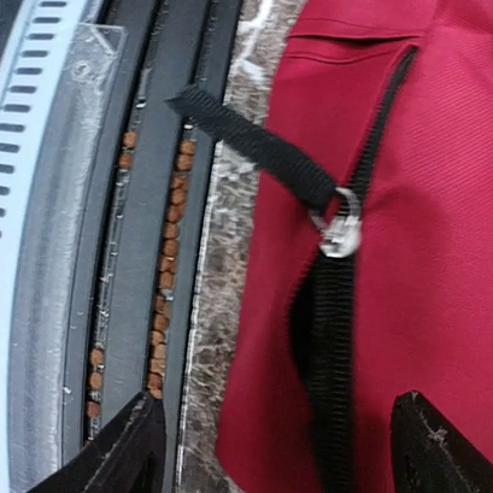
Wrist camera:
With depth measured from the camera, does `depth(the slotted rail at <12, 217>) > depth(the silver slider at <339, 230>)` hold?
Yes
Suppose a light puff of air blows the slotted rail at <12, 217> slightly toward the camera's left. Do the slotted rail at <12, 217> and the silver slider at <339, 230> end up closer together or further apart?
Further apart
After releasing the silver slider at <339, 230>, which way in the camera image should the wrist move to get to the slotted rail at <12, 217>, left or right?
Left
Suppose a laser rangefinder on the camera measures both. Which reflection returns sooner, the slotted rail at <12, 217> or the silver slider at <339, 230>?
The silver slider
